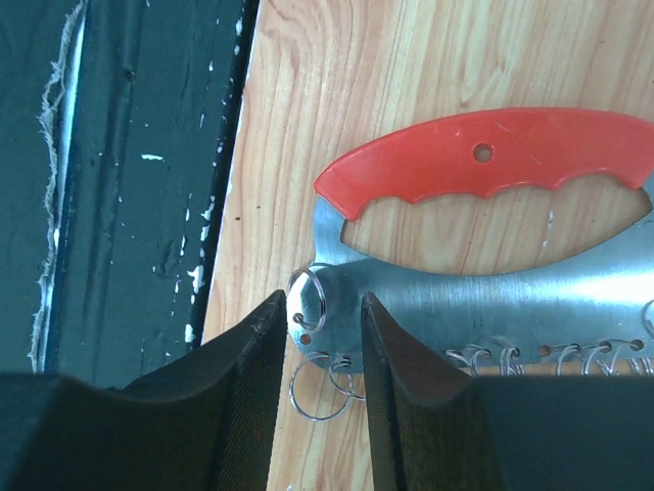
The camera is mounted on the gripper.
- the black base rail at (64, 184) distance from viewpoint: 7.1 inches
- point (230, 431) camera distance: 2.9 inches
- depth of point (617, 353): 5.8 inches
- real distance the black base rail at (64, 184) to point (99, 123): 1.1 inches
- point (407, 94) depth: 6.1 inches
- point (99, 123) depth (from camera): 6.9 inches
- point (489, 198) depth (from camera): 6.0 inches
